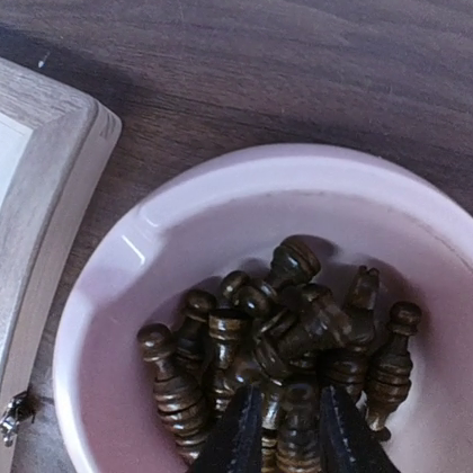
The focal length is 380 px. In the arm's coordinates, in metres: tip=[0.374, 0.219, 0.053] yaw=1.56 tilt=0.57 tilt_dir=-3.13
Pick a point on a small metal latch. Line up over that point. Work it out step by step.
Small metal latch: at (20, 411)
Where the gripper would land: (291, 401)
Gap right in the picture ≈ -0.122 m
Gap up in the picture ≈ -0.030 m
Picture right, in the arm's axes = (cos(yaw), sin(yaw)) = (cos(1.56), sin(1.56)) = (0.011, 1.000)
Picture up, in the arm's axes = (-sin(yaw), cos(yaw)) = (-1.000, 0.011)
Move = gap right × picture right + gap up × picture up = -0.122 × (0.011, 1.000) + (-0.030) × (-1.000, 0.011) = (0.029, -0.122) m
Target = tip + move = (0.374, 0.219) + (0.029, -0.122) = (0.403, 0.097) m
Distance to move = √(0.029² + (-0.122)²) = 0.125 m
Already lined up (within 0.02 m)? 0.125 ≥ 0.02, so no
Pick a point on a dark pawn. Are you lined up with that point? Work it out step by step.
Dark pawn: at (201, 302)
Where the gripper would land: (291, 401)
Gap right in the picture ≈ -0.029 m
Gap up in the picture ≈ 0.027 m
Picture right, in the arm's axes = (cos(yaw), sin(yaw)) = (cos(1.56), sin(1.56)) = (0.011, 1.000)
Picture up, in the arm's axes = (-sin(yaw), cos(yaw)) = (-1.000, 0.011)
Move = gap right × picture right + gap up × picture up = -0.029 × (0.011, 1.000) + 0.027 × (-1.000, 0.011) = (-0.027, -0.029) m
Target = tip + move = (0.374, 0.219) + (-0.027, -0.029) = (0.347, 0.190) m
Distance to move = √((-0.027)² + (-0.029)²) = 0.040 m
Lined up (within 0.02 m)? 0.040 ≥ 0.02, so no
